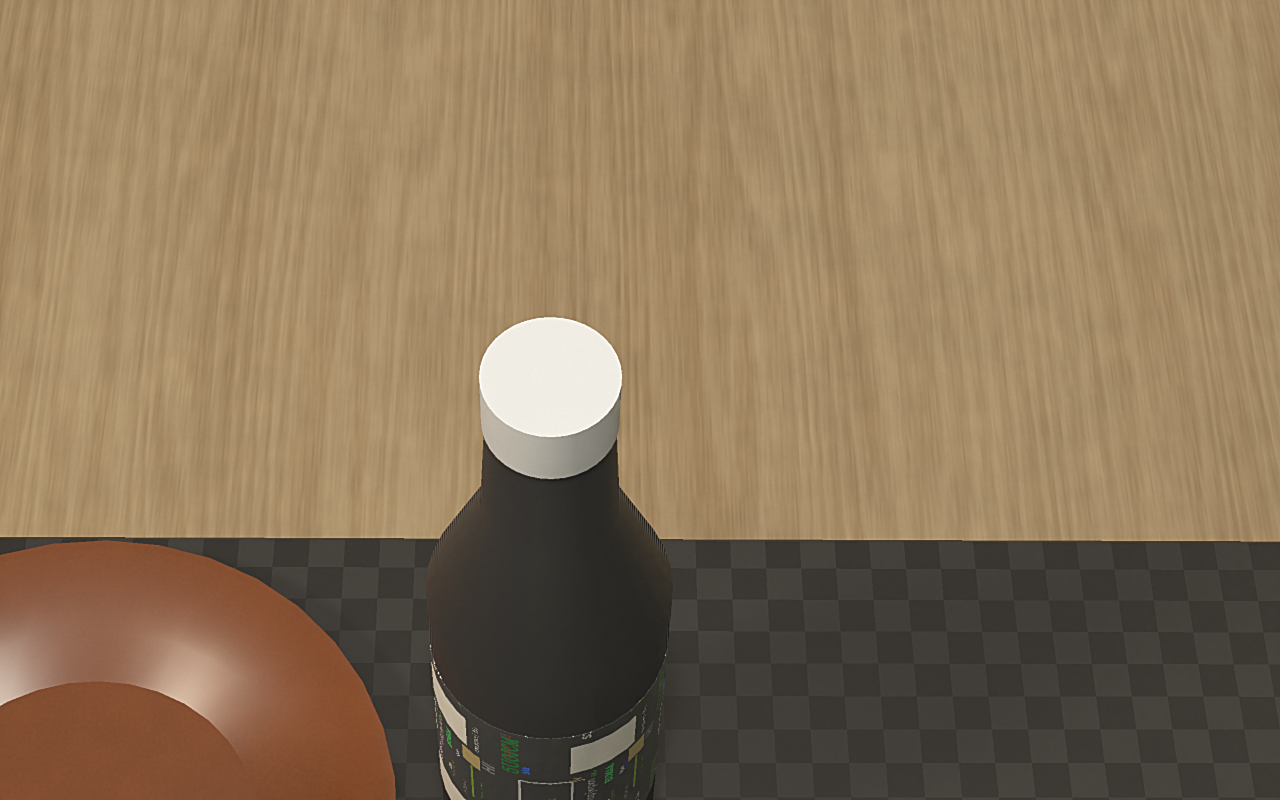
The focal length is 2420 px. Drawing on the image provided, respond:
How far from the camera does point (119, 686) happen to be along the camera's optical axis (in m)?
0.715

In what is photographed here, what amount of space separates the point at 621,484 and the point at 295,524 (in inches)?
9.48

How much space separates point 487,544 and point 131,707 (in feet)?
0.676

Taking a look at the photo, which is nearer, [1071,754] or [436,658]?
[436,658]

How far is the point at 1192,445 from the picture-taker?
1.826 meters

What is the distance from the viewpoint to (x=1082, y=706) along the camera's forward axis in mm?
726

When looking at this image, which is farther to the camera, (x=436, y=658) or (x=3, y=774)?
(x=3, y=774)

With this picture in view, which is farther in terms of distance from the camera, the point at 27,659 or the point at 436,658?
the point at 27,659

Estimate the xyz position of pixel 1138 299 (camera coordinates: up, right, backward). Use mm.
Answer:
(79, 391, -1897)

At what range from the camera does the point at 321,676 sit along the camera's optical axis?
2.313 ft

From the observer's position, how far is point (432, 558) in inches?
23.08

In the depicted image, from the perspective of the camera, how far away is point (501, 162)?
1.949 meters

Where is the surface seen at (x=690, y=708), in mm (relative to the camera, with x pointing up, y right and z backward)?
(-92, 15, -722)

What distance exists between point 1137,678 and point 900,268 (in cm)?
119.0

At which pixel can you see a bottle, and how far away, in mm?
[549, 588], 549 mm

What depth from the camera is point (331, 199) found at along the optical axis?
1.923 m

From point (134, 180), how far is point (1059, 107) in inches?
29.77

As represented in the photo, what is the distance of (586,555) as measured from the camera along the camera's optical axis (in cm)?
54.6
